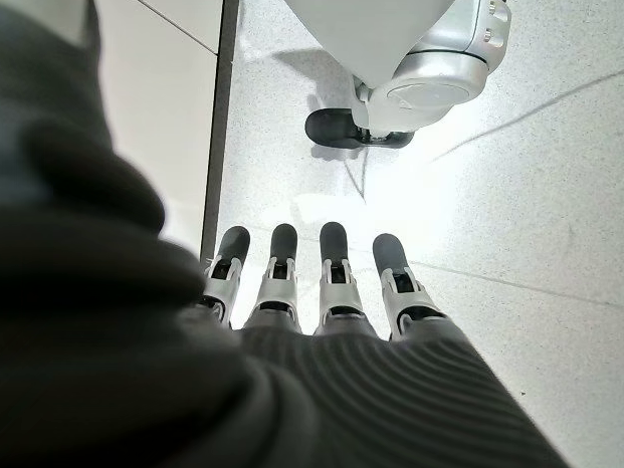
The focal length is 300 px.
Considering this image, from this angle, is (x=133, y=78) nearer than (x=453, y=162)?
Yes

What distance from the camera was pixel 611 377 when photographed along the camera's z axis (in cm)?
50.2

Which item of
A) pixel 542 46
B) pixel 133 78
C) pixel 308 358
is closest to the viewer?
pixel 308 358

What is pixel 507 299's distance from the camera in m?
0.507

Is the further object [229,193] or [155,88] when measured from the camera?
[229,193]

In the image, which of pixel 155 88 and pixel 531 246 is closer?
pixel 155 88

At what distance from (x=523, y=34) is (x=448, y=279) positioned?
371 mm

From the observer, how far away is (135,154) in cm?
33.8

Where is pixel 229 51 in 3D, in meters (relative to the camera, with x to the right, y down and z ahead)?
(-0.139, -0.307, 0.496)

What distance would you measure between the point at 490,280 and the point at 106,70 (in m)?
0.591

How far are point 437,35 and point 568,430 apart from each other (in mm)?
659

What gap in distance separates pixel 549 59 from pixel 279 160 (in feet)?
1.369

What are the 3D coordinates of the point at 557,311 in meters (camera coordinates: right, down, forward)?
(0.383, 0.123, 0.500)

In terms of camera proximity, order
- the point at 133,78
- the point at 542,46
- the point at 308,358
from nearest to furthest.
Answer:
the point at 308,358
the point at 133,78
the point at 542,46

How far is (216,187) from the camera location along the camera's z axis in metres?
0.535

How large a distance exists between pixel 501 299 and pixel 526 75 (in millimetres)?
337

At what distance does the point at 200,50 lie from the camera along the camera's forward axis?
0.410 metres

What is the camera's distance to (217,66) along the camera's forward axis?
470 millimetres

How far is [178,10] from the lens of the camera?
1.170 ft

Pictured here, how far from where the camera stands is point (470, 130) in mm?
478

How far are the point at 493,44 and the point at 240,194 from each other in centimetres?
44.3

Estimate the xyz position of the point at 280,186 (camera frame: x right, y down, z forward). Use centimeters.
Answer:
(-5.8, -8.9, 55.0)

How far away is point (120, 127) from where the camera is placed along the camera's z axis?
1.022 feet
